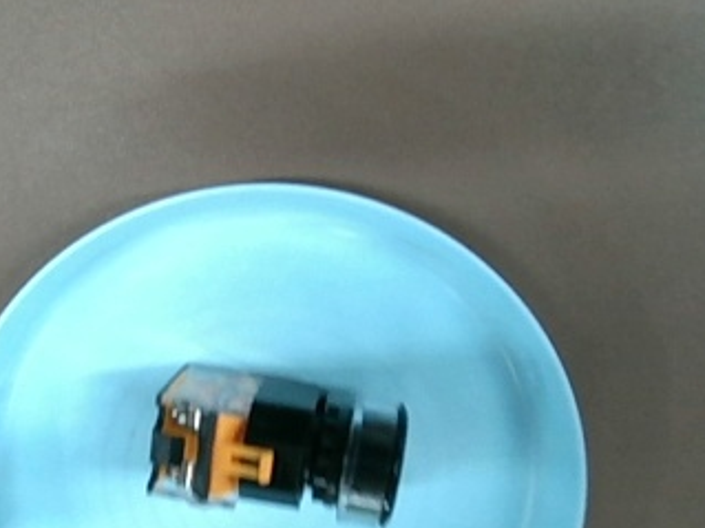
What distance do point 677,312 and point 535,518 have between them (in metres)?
0.074

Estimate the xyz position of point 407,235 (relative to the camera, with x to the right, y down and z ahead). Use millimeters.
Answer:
(14, -7, 235)

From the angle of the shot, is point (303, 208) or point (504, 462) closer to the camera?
point (303, 208)

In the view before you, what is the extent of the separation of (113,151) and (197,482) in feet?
0.314

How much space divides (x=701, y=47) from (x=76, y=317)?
7.44 inches

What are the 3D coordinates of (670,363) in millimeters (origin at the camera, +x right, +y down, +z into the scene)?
(95, 30, 265)

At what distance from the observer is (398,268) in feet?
0.796

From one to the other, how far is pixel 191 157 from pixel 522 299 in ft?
0.344

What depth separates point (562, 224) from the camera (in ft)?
0.837

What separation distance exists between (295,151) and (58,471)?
0.119 m

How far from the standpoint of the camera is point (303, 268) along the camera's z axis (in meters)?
0.243

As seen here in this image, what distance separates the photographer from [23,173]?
23.8 centimetres

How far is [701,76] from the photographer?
0.252 m

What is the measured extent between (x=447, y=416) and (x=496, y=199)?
0.212 feet

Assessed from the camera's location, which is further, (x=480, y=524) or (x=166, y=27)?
(x=480, y=524)

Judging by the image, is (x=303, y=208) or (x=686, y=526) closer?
(x=303, y=208)

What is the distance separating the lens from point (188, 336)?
24.6cm

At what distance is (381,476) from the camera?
0.723 feet

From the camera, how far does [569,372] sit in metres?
0.263

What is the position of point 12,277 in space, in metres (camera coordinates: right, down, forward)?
(-0.100, 0.004, 0.243)

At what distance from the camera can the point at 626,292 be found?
0.260 m
